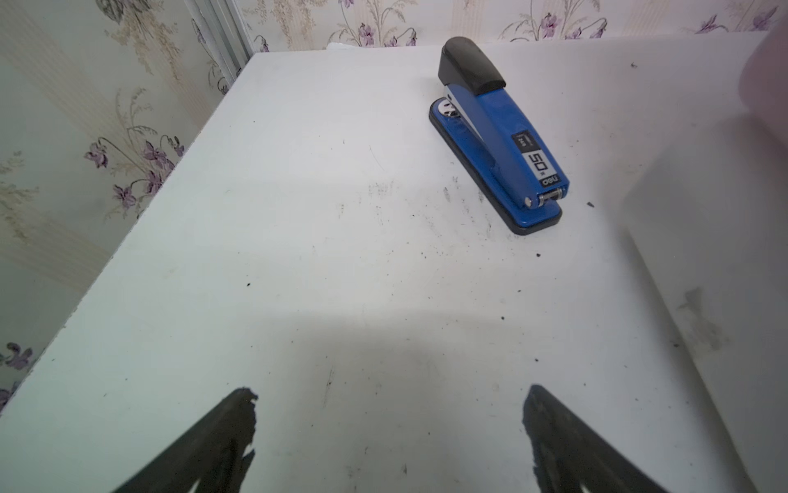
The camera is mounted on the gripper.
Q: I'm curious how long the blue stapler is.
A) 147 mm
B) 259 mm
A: A
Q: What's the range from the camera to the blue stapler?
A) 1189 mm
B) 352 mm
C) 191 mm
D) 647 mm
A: C
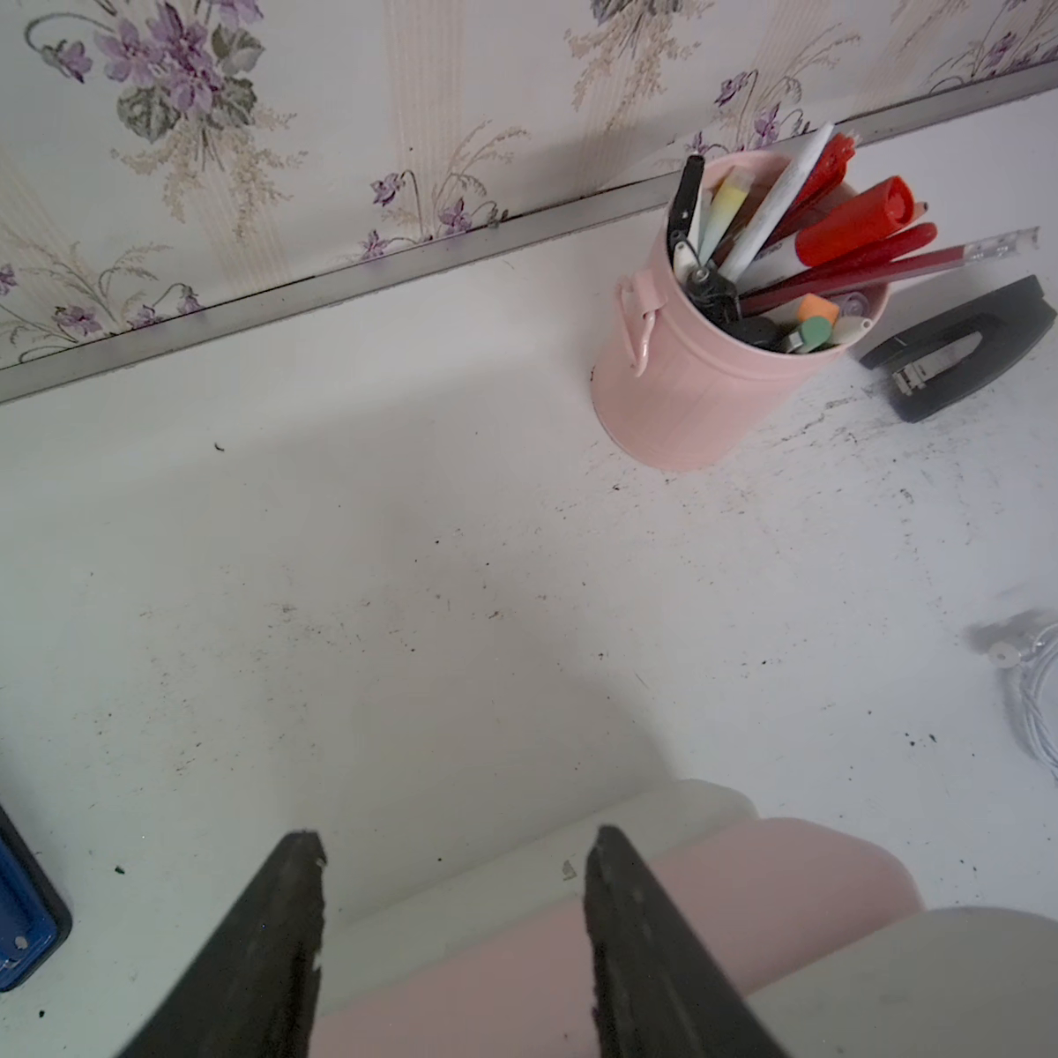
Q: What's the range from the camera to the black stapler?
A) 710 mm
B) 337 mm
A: B
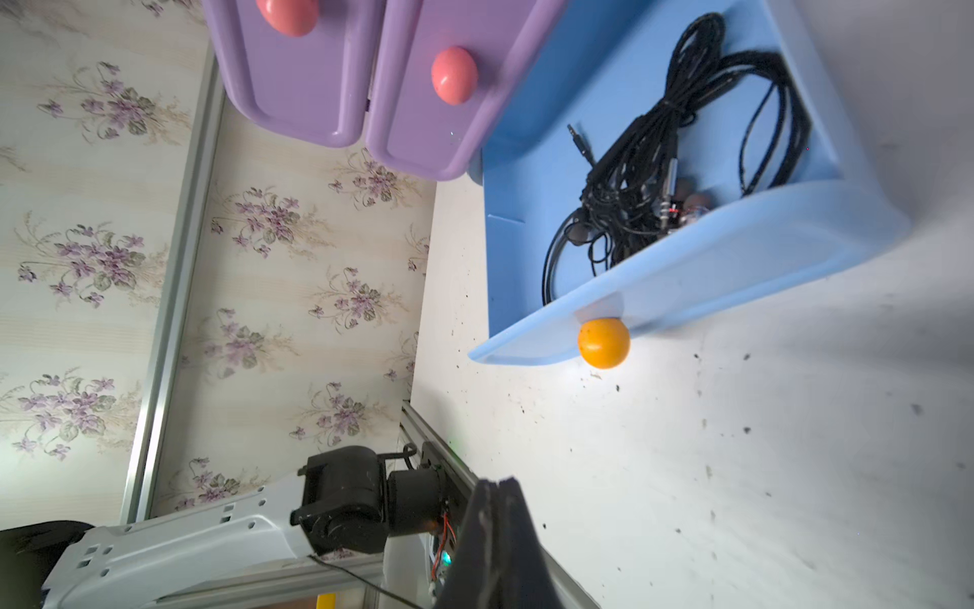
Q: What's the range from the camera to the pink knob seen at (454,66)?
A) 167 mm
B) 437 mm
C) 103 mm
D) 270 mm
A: A
